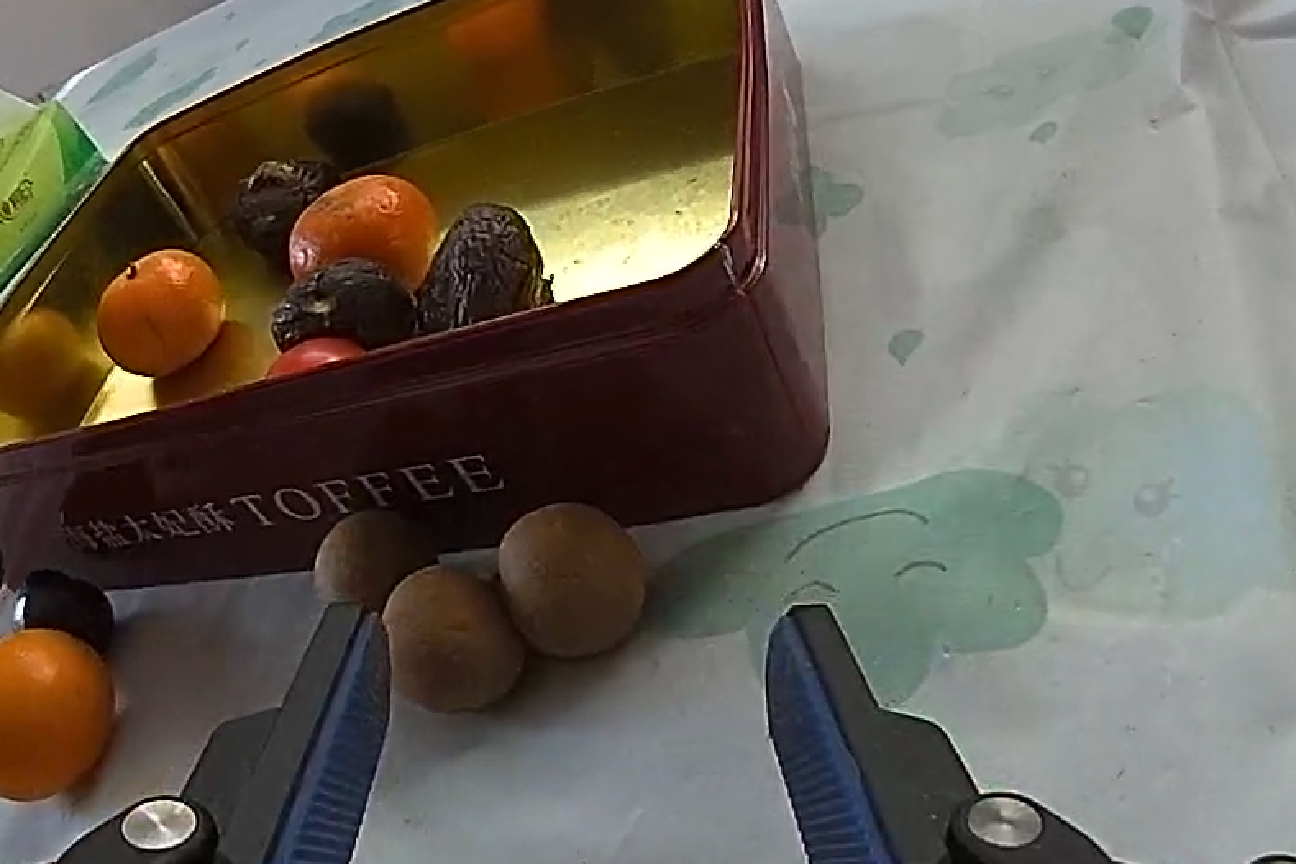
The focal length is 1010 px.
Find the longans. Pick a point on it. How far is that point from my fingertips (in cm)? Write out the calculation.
Where the fingertips would meet: pixel (581, 650), depth ≈ 12.9 cm
Longans: pixel (456, 636), depth ≈ 16.0 cm
Ahead = object depth - fingertip depth = 16.0 - 12.9 = 3.1 cm
Right of the fingertips ≈ -2.0 cm
Down from the fingertips ≈ 0.7 cm
Distance = √(ahead² + right² + down²) = √(3.1² + (-2.0)² + 0.7²) = 3.8 cm
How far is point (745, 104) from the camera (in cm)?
18.1
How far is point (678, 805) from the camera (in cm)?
14.0
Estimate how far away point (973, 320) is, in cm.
18.5
